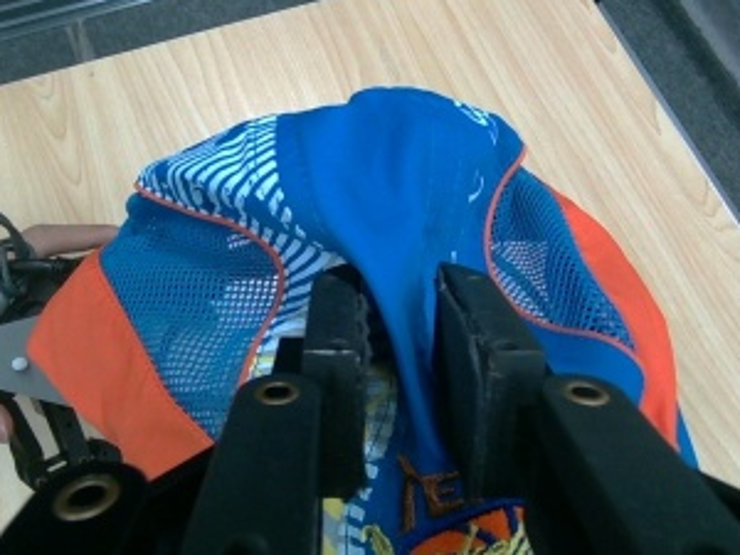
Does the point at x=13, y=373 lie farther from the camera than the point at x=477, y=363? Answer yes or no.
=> yes
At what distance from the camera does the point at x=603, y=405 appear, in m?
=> 0.068 m
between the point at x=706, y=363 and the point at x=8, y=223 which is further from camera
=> the point at x=706, y=363
